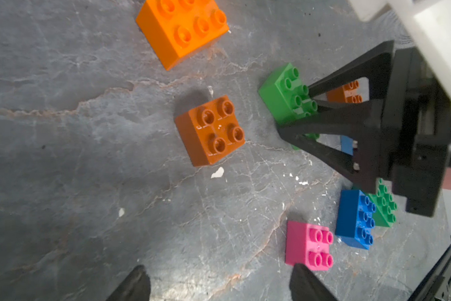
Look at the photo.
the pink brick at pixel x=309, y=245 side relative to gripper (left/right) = right
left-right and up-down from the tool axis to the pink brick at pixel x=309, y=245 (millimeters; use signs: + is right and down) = (70, 55)
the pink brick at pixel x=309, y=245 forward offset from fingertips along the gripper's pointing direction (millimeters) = 59
